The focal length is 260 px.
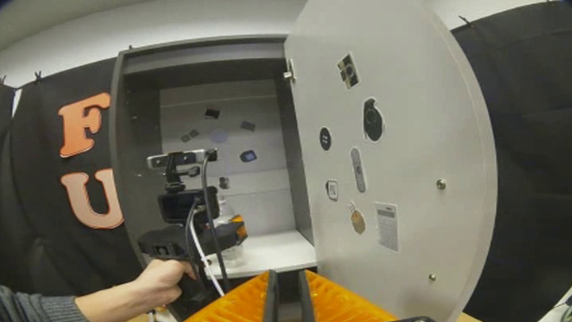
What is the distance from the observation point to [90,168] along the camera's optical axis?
2.740 feet

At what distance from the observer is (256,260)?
1.904 ft

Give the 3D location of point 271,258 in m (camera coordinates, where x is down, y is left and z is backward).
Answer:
(0.276, 0.035, -0.583)

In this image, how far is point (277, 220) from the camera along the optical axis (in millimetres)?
895

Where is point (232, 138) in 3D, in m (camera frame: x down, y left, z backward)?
(-0.092, 0.188, -0.880)

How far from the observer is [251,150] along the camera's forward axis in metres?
0.90

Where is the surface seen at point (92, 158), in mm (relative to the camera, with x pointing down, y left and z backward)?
(-29, 817, -839)

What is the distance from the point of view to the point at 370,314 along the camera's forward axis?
0.09 m

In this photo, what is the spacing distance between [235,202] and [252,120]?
13.47 inches

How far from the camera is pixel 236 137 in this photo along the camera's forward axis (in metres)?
0.88

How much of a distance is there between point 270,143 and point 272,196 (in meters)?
0.22

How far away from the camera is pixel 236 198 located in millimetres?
868

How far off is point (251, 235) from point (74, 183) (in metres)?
0.82

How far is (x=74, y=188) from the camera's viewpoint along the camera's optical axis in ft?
2.65

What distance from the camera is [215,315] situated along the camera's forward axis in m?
0.09
